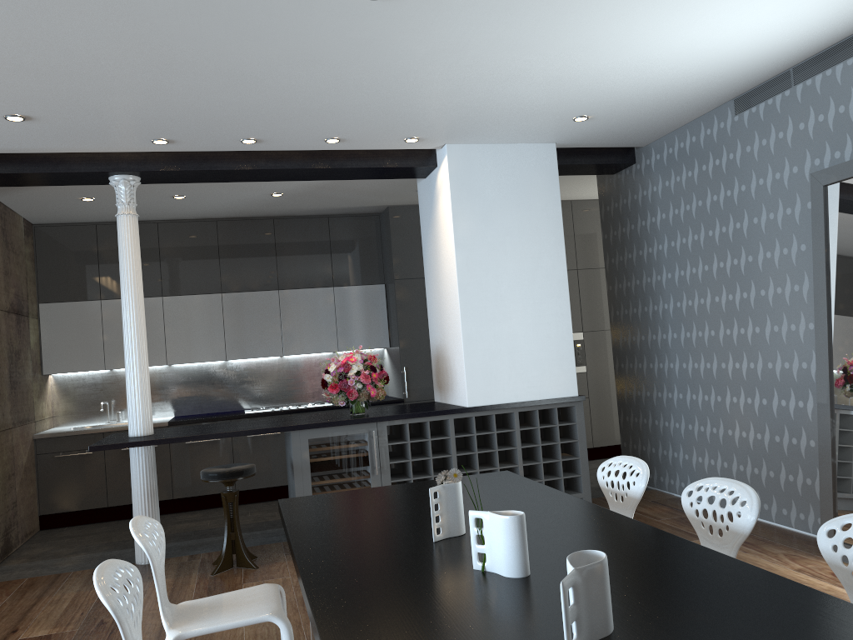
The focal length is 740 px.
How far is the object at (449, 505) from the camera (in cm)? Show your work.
Opposite edges: (444, 470), (449, 537)
Real size ≈ 24.1 cm
Size in pixels = √((449 − 444)² + (537 − 470)²) = 67 px
Distance = focal length × real size / size in pixels = 740 × 24.1 / 67 = 266.2 cm
